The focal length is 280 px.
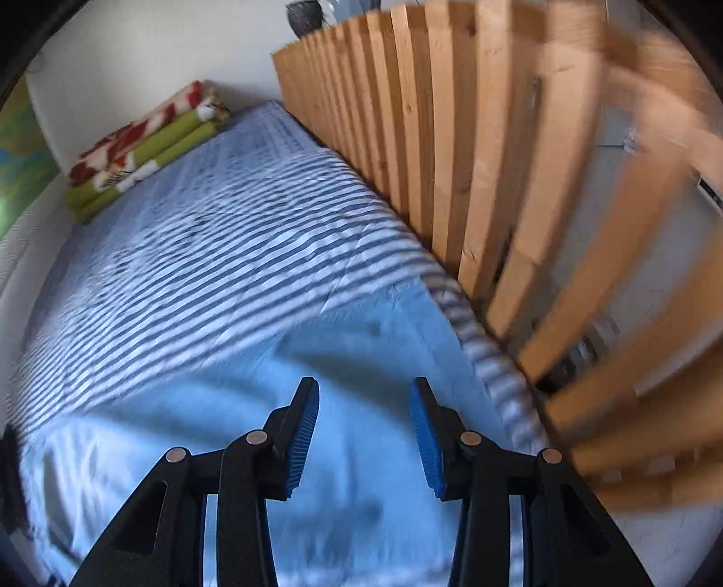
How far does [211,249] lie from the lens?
1.211ft

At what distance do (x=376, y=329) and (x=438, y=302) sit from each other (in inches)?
2.63

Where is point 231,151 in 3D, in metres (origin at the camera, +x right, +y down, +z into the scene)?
(-0.371, -0.449, 0.633)

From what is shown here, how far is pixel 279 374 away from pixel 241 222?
0.268m

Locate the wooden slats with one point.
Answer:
(480, 158)

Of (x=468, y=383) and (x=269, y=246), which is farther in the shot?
(x=269, y=246)

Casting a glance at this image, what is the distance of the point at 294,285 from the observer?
1.002 feet

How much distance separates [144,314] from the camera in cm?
32.2

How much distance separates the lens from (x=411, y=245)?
1.026 ft

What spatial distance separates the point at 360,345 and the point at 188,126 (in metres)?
1.091

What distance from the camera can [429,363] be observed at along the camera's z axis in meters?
0.234

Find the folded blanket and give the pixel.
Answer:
(144, 144)

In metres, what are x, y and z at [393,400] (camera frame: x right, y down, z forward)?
(0.026, 0.074, 0.221)

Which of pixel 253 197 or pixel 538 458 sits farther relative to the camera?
pixel 253 197

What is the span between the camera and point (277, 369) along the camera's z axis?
0.254 meters

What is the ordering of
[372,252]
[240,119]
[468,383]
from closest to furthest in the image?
[468,383] → [372,252] → [240,119]

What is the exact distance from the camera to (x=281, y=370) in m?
0.252

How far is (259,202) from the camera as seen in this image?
42.0cm

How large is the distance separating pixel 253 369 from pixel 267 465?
0.208 metres
